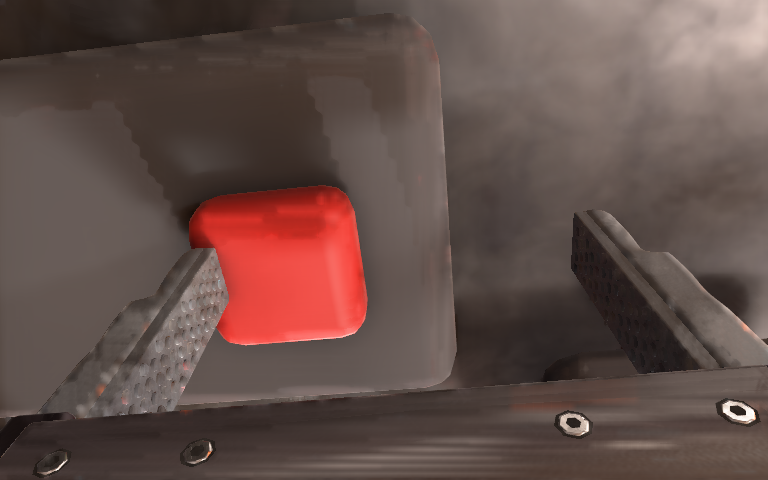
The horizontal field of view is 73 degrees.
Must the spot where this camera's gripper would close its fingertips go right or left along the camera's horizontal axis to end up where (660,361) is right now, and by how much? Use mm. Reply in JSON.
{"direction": "right", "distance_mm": 55}

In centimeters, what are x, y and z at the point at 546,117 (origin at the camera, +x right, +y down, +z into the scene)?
(7.2, -5.4, 22.9)

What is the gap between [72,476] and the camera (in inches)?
2.71

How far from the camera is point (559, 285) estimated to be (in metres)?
0.267

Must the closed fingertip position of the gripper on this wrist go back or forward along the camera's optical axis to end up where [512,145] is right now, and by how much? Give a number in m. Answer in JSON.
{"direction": "forward", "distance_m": 0.071}

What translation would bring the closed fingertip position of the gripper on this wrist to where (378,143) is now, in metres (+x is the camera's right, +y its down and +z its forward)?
(-0.005, -0.037, 0.004)

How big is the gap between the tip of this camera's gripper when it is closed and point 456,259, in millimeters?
104

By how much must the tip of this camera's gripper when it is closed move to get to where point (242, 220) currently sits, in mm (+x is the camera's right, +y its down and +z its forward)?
(-47, -12, -3)

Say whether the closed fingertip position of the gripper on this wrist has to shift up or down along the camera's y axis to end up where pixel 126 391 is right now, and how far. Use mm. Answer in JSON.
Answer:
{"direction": "down", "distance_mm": 26}

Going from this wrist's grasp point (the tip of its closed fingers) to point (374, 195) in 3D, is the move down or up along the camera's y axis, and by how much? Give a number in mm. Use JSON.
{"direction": "up", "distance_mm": 21}

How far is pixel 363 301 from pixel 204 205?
0.203 ft

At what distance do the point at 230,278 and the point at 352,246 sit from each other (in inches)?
1.61

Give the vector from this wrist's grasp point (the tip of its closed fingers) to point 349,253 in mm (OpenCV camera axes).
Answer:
(-14, -1, 4)

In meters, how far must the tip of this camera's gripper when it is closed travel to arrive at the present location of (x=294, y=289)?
0.035

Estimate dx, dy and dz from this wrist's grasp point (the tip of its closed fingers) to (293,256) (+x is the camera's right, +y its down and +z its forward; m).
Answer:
(-0.032, 0.000, 0.000)

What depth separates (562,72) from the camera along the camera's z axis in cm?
22.0

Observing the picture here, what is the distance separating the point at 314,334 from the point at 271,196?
0.050 metres

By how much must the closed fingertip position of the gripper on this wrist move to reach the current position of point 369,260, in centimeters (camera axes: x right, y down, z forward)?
(-0.8, 0.2, 2.3)

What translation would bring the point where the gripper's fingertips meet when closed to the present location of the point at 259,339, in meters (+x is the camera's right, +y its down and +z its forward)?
(-0.047, 0.029, 0.016)

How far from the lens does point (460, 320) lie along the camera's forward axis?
10.96 inches
